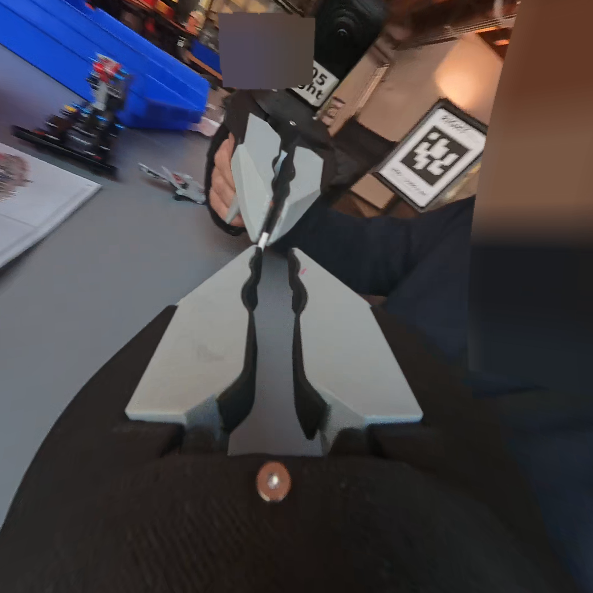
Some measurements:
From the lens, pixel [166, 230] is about 0.289 m away.
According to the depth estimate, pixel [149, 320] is 0.202 m from the camera.
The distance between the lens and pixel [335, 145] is 1.396 m.
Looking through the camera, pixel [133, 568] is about 0.042 m away.
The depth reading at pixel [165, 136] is 0.480 m.
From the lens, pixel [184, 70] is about 0.524 m away.
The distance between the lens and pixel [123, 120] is 0.405 m.
